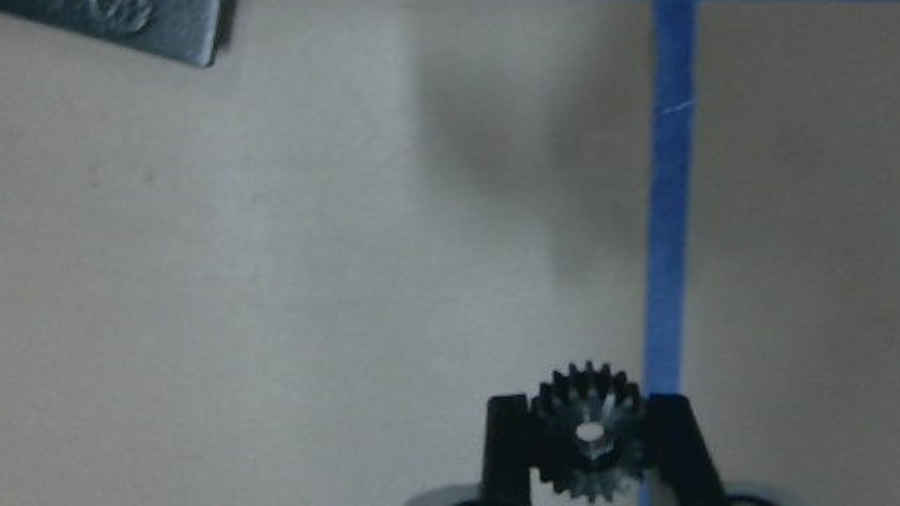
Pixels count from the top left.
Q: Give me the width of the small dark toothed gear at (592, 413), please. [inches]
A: It measures about 0.7 inches.
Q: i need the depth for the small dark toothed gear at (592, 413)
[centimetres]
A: 14.7 centimetres or so.
